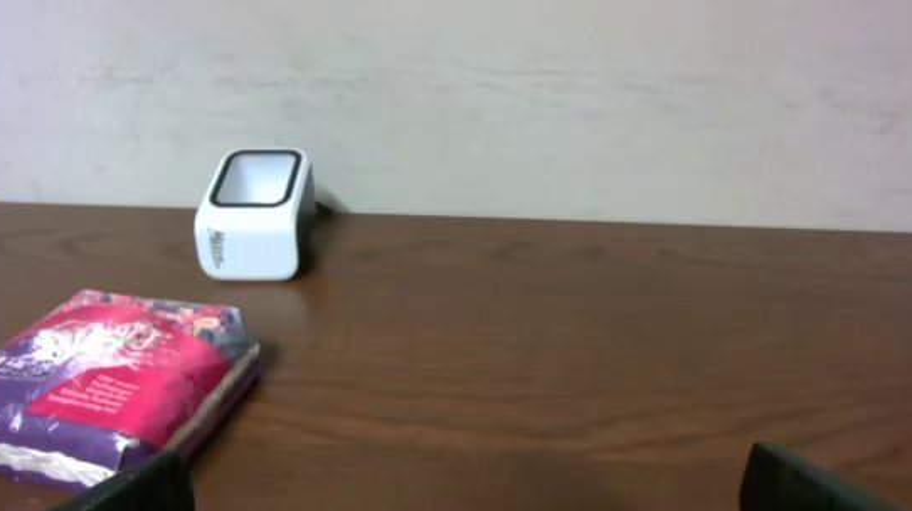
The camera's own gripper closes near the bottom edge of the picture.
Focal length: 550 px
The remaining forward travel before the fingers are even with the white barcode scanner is 378 mm.
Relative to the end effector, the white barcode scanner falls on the left.
